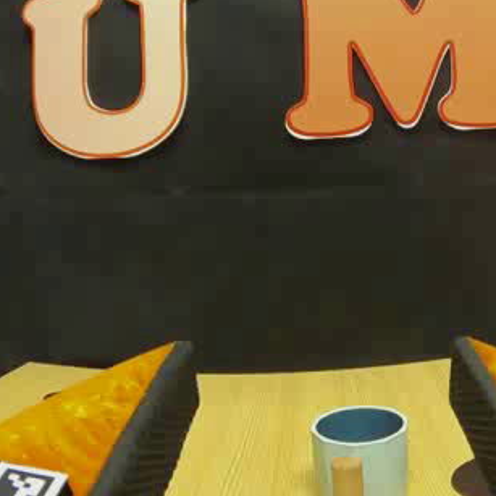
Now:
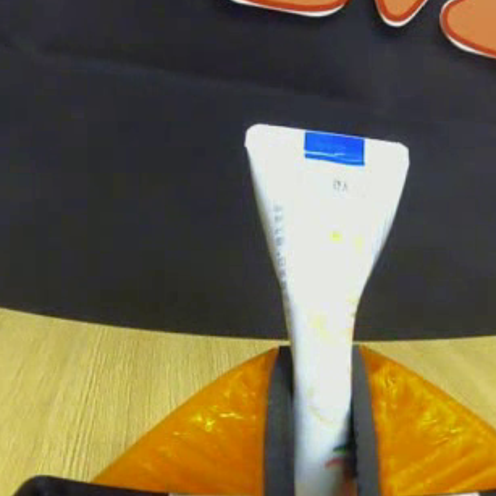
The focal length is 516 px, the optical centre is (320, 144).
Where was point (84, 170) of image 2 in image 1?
[233, 261]
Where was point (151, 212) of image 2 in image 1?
[283, 282]
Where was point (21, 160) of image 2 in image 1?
[190, 262]
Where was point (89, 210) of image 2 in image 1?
[242, 288]
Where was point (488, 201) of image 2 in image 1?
out of view
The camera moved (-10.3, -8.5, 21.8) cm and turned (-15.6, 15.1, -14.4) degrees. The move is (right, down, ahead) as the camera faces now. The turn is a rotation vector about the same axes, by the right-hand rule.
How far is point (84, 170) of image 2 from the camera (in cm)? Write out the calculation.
Same point in image 1: (233, 261)
Lens distortion: too large to triangulate
Depth by eye ≈ 43.7 cm
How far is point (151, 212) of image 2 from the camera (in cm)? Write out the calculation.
Same point in image 1: (283, 282)
Lens distortion: too large to triangulate
Depth by eye ≈ 46.2 cm
